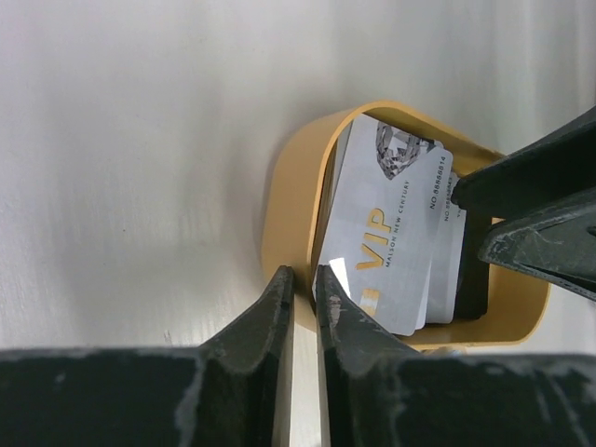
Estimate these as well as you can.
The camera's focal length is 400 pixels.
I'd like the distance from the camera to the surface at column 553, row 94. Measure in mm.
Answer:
About 320 mm
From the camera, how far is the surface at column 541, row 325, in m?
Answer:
About 0.33 m
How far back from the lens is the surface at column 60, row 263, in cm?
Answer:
About 14 cm
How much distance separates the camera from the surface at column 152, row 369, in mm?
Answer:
About 33 mm
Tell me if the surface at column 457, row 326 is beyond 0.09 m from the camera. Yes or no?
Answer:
Yes
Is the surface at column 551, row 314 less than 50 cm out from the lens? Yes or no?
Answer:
Yes
